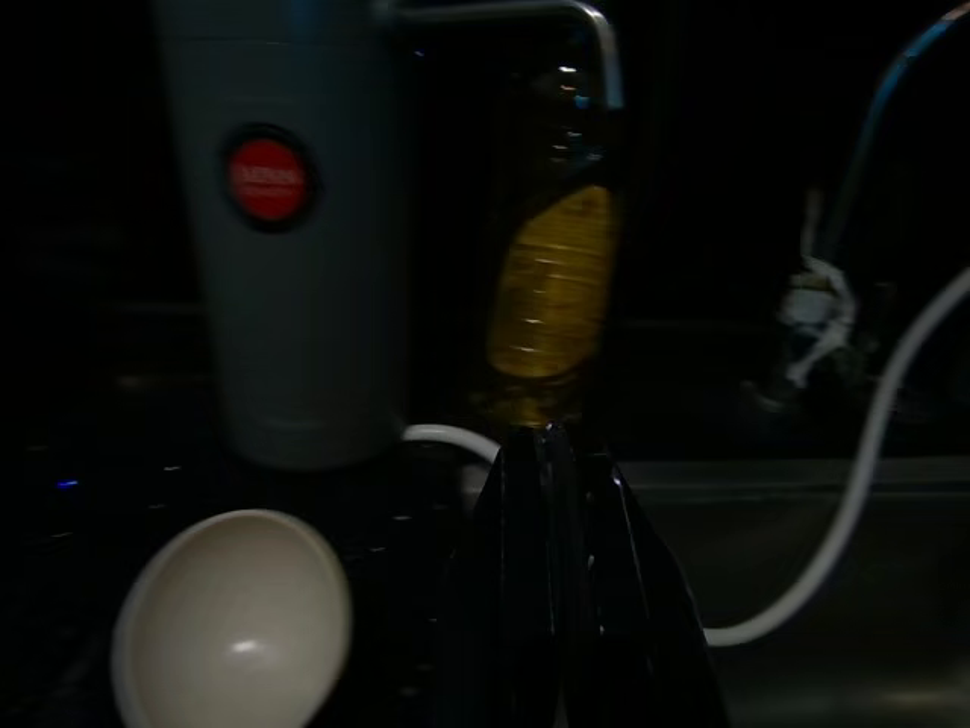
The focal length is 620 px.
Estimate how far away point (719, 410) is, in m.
0.46
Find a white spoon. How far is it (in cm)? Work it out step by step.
Pixel: (231, 616)
Opposite edges: (118, 618), (352, 618)
Size in pixels = 352 - 118 = 234 px
Actual size ~ 7.2 cm
Depth = focal length * actual size / size in pixels = 620 * 7.2 / 234 = 19.1 cm
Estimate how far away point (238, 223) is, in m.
0.28
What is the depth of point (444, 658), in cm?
6.5
